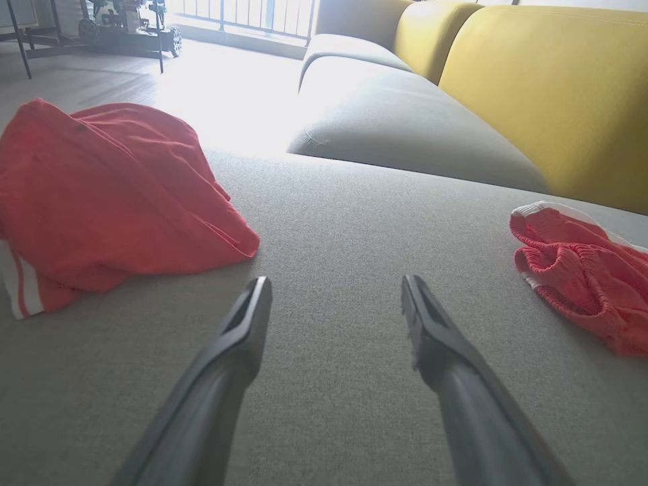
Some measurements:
In terms of distance to the camera, which is greater: the spot at pixel (79, 399) or the yellow backrest seen at (577, 87)?
Answer: The yellow backrest seen at (577, 87)
Please compare the spot at pixel (83, 70) and the spot at pixel (34, 412) and say which is nearer to the camera.
Answer: The spot at pixel (34, 412)
How far away from the viewer does the spot at pixel (418, 71) sit?
Answer: About 1.762 m
